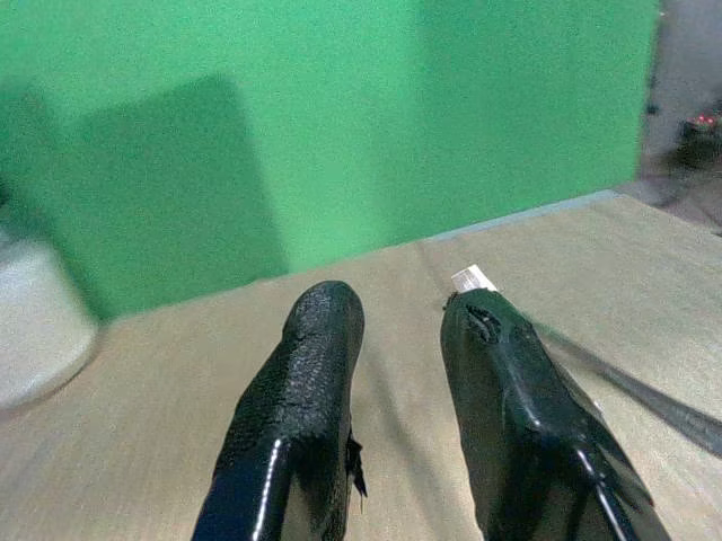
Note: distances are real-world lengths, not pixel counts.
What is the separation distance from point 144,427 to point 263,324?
0.120 m

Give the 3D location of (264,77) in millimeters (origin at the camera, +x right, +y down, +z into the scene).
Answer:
(-83, -165, 382)

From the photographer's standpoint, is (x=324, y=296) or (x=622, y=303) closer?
(x=324, y=296)

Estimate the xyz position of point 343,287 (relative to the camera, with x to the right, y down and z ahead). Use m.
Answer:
(-0.004, 0.003, 0.094)

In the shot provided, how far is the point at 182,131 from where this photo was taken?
388 millimetres

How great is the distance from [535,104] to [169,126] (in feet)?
1.110

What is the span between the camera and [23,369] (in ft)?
1.141

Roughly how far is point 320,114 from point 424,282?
0.573ft

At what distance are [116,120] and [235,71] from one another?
0.344ft

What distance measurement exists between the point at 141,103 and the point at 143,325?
0.197 meters

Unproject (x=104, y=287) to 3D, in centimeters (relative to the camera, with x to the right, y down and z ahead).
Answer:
(-24.8, 1.3, 43.5)

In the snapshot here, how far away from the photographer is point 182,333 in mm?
404

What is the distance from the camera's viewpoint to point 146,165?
0.394 metres

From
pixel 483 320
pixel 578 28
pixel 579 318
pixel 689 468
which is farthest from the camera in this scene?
pixel 578 28

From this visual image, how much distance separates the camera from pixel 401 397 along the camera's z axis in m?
0.288

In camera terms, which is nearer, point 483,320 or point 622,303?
point 483,320

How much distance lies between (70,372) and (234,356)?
14.0 centimetres

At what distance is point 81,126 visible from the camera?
37.0 centimetres

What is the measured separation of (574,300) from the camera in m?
0.347

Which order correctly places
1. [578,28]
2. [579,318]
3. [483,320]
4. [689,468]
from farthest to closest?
[578,28] > [579,318] > [689,468] > [483,320]

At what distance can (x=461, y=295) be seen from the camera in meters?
0.092

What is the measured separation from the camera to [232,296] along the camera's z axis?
0.443 meters

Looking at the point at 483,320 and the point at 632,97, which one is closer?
the point at 483,320
